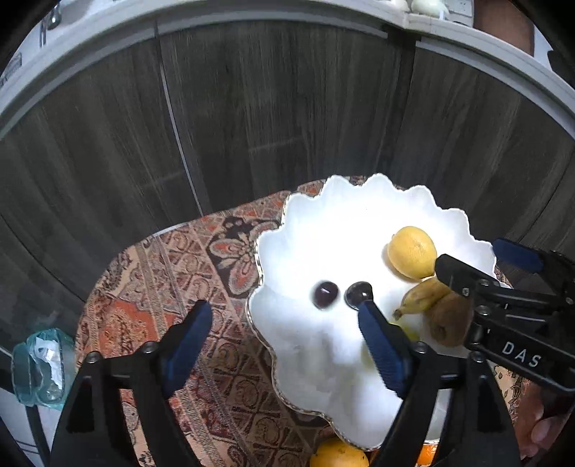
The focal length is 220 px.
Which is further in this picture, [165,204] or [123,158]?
[165,204]

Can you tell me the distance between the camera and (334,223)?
0.25 m

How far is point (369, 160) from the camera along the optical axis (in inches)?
19.67

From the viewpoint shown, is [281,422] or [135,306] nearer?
[281,422]

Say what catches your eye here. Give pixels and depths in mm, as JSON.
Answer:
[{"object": "patterned cloth", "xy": [162, 273], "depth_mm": 241}, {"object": "white bowl", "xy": [359, 216], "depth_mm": 259}]

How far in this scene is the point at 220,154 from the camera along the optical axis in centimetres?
33.0

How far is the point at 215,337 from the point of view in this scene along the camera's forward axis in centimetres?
19.9

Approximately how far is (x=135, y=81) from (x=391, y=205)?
0.38m

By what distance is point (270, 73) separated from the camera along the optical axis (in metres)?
0.26

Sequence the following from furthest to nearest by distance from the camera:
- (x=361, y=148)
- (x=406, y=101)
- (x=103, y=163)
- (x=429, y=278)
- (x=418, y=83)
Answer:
(x=361, y=148)
(x=406, y=101)
(x=418, y=83)
(x=103, y=163)
(x=429, y=278)

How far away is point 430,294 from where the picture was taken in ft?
0.62

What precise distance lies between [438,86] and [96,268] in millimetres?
776

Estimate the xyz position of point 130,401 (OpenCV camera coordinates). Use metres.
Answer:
(-0.159, 0.163, 0.141)

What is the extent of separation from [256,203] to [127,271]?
208 mm

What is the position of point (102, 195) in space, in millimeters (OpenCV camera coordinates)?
(-297, -78, 264)

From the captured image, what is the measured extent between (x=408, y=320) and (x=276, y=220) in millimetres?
204

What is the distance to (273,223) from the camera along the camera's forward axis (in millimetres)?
288

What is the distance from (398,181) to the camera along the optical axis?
0.47 meters
